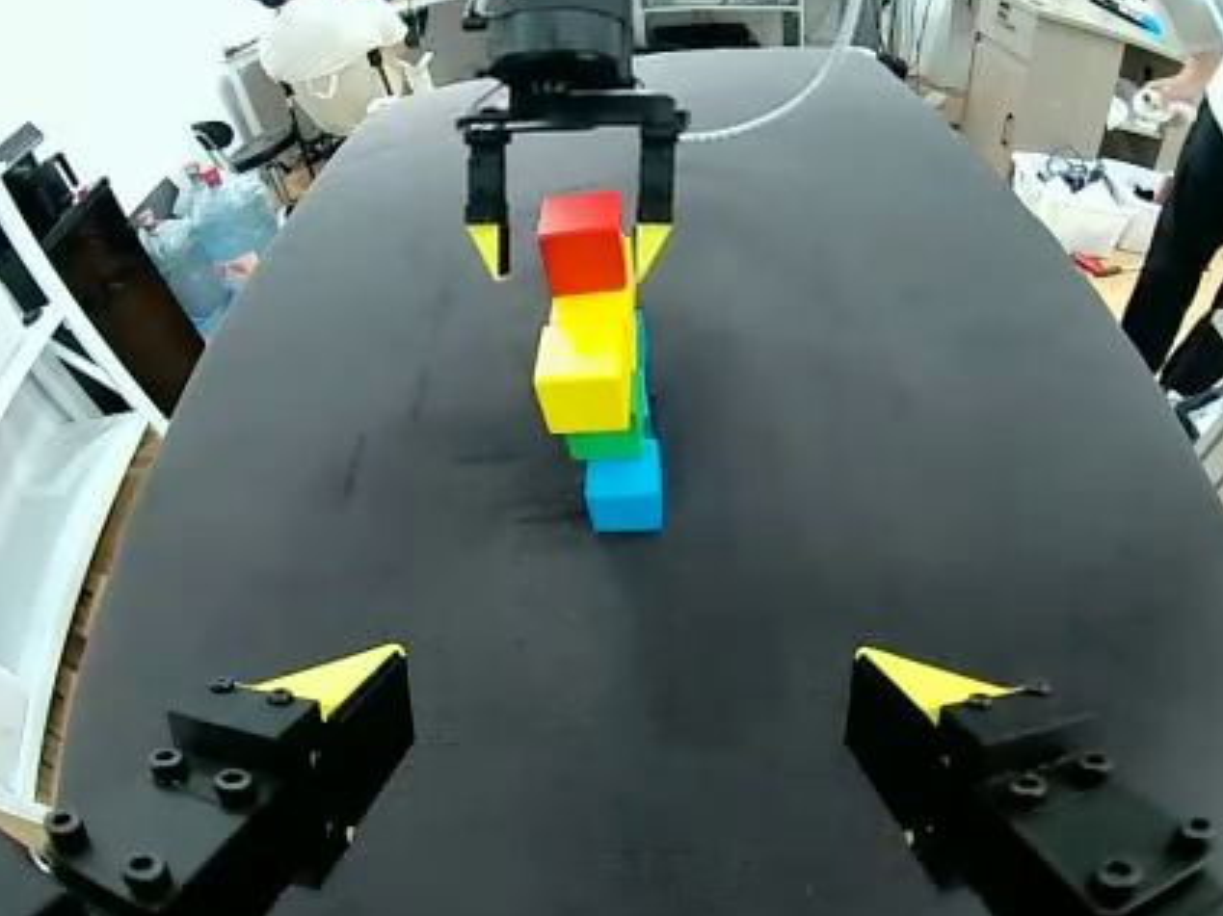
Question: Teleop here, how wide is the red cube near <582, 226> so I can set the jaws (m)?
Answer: 0.030

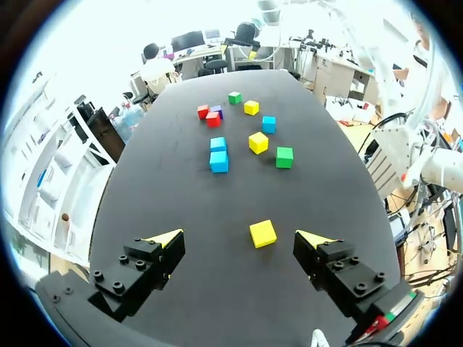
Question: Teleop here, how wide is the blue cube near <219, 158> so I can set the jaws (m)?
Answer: 0.034

